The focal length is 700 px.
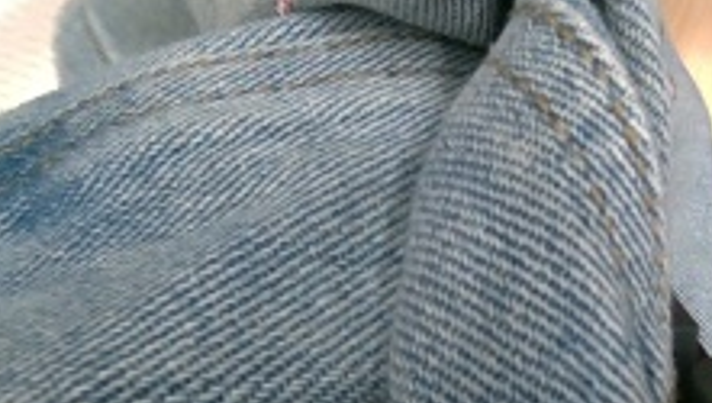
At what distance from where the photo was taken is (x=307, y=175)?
0.08 meters

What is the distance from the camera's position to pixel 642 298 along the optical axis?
67 mm

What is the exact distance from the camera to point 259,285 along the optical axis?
0.239 feet

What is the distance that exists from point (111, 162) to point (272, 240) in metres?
0.02

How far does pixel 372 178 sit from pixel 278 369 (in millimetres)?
23

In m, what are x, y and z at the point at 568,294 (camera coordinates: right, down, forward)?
(0.020, 0.009, 0.064)

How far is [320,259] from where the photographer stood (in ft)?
0.24

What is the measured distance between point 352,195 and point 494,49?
0.02 meters

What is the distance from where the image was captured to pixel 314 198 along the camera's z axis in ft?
0.25

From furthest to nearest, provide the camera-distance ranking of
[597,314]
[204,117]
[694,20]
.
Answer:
[694,20], [204,117], [597,314]

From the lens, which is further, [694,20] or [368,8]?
[694,20]

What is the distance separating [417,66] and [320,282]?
0.03 metres

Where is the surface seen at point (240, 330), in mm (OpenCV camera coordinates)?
(-11, 13, 71)

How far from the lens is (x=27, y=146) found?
0.288 feet

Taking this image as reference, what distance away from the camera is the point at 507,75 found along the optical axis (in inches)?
2.94

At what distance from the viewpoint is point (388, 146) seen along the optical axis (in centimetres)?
8.0

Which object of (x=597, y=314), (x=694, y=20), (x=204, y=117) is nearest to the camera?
(x=597, y=314)

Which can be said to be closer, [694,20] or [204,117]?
[204,117]

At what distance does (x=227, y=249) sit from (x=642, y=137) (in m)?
0.04

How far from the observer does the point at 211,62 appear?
0.09m

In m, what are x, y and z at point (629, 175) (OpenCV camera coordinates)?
(0.028, -0.003, 0.068)

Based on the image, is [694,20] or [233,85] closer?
[233,85]

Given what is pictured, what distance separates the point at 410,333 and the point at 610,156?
27 millimetres
